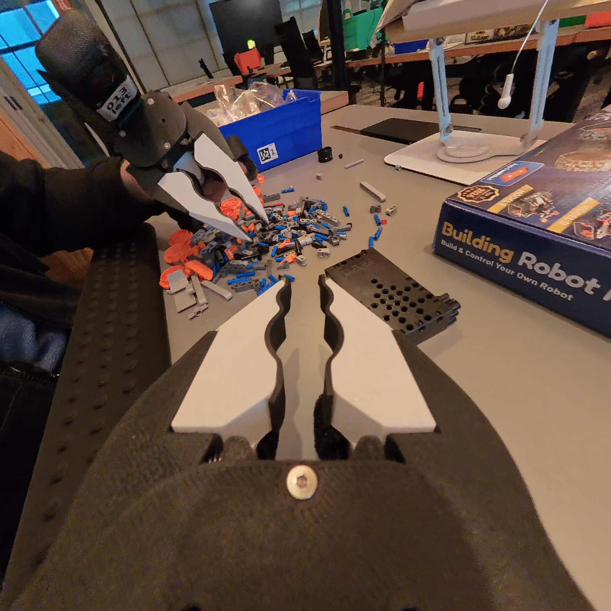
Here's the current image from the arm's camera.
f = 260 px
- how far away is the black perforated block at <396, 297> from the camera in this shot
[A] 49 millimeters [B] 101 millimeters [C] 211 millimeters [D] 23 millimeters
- C
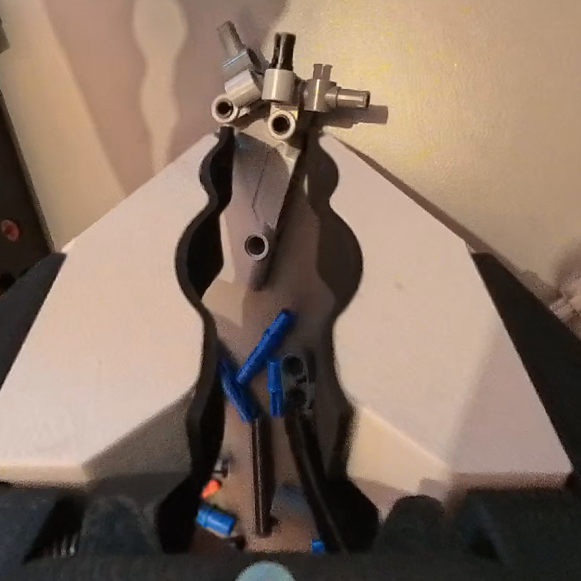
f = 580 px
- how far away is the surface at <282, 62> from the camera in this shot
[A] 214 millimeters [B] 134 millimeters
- B
